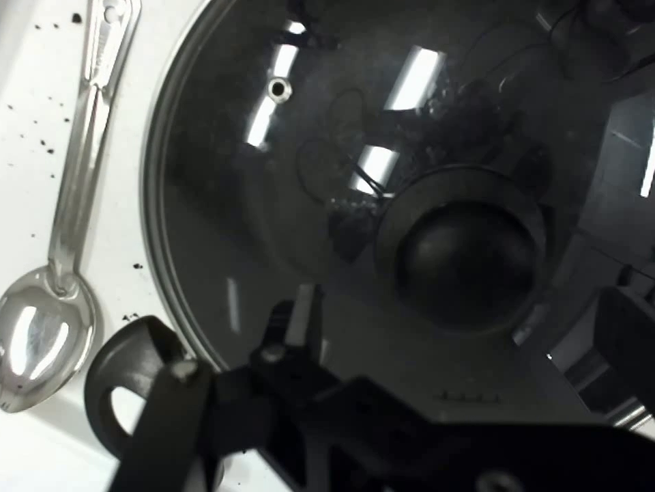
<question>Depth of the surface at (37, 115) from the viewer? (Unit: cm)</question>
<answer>About 33 cm.</answer>
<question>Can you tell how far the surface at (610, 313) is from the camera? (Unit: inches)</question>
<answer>About 6 in.</answer>
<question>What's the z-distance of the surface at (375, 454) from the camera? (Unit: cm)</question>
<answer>About 8 cm.</answer>
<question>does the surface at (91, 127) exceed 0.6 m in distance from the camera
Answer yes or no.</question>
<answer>No.</answer>
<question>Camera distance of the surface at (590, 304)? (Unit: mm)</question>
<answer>About 246 mm.</answer>
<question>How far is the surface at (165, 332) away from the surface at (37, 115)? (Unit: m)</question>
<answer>About 0.18 m.</answer>
